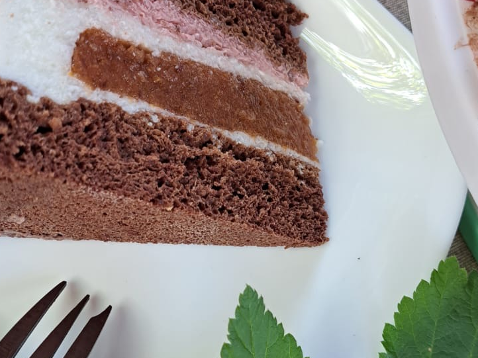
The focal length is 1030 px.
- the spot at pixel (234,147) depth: 270 mm.
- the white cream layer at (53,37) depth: 235 mm.
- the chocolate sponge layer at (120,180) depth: 247 mm.
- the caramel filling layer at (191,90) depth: 261 mm.
